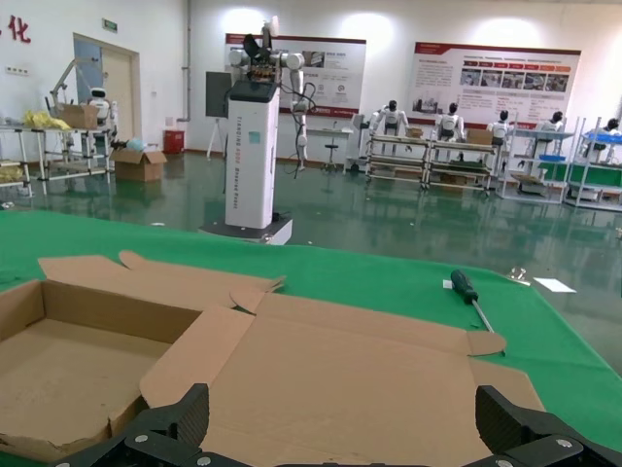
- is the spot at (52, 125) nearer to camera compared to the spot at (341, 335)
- No
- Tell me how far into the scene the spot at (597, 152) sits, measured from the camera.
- ~5.29 m
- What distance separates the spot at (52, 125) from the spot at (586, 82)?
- ~7.40 m
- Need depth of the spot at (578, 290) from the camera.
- ~2.81 m
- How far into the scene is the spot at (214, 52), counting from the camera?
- ~6.58 m
